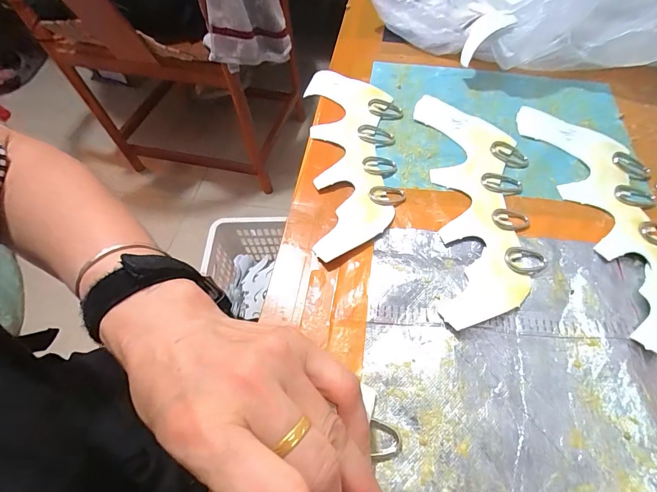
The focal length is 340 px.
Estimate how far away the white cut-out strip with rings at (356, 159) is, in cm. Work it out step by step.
Edge pixels: (321, 70), (331, 261)
True span ≈ 16.7 cm
Apparent span = √((331 − 321)² + (261 − 70)²) = 191 px
Depth = focal length × true span / apparent span = 340 × 16.7 / 191 = 29.7 cm
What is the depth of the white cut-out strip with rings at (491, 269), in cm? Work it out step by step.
Edge pixels: (432, 96), (460, 330)
True span ≈ 18.6 cm
Apparent span = √((460 − 432)² + (330 − 96)²) = 236 px
Depth = focal length × true span / apparent span = 340 × 18.6 / 236 = 26.8 cm
